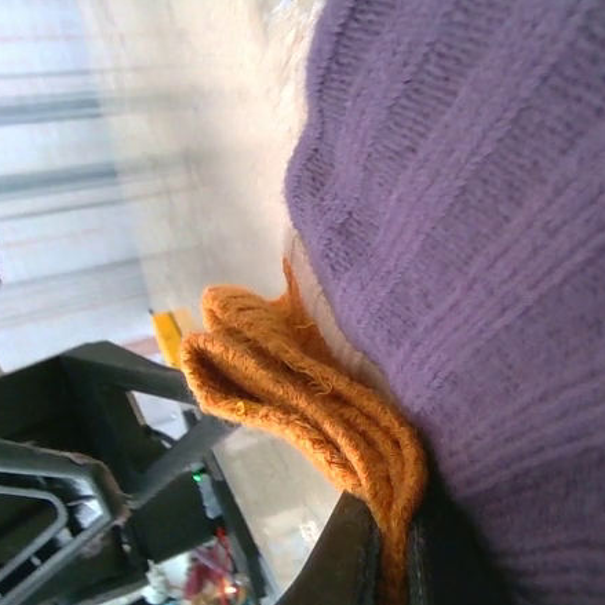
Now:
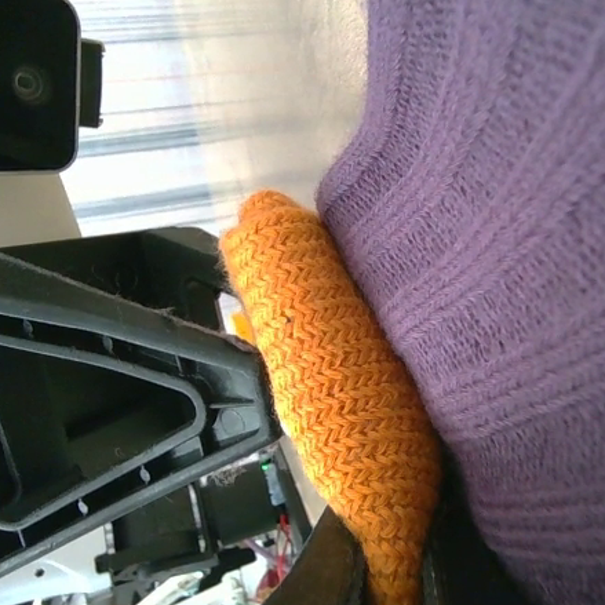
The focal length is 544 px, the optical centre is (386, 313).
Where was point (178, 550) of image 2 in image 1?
[105, 575]
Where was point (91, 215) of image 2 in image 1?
out of view
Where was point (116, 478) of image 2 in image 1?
on the gripper
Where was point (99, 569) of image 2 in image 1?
out of view
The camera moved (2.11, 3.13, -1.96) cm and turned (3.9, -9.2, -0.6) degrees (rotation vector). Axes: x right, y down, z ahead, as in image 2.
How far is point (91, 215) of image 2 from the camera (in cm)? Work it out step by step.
In image 1: out of view, so can't triangulate
Depth ≈ 63.8 cm
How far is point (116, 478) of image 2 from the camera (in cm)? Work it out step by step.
In image 1: it moves with the camera, so can't triangulate
Depth ≈ 11.9 cm
